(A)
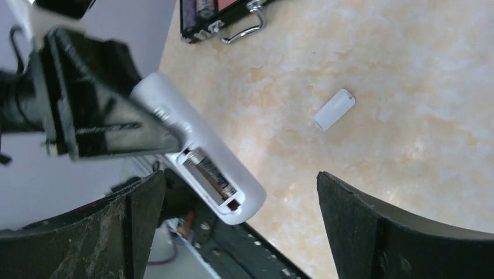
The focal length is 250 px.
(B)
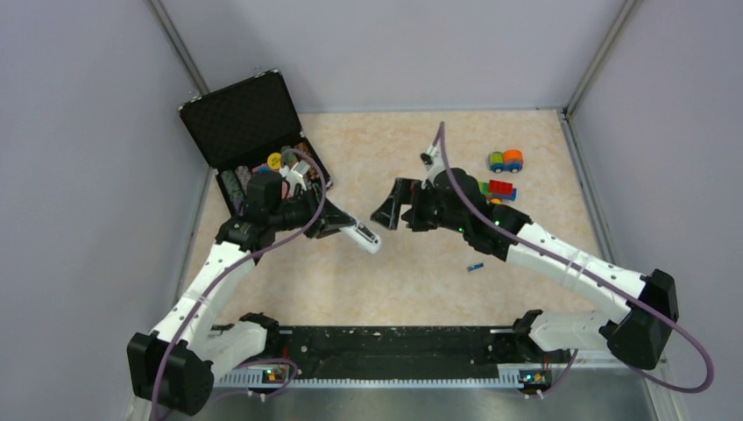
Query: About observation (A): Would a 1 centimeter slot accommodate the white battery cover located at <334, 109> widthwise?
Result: no
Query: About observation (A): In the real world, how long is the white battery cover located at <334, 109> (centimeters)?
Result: about 6.3 centimeters
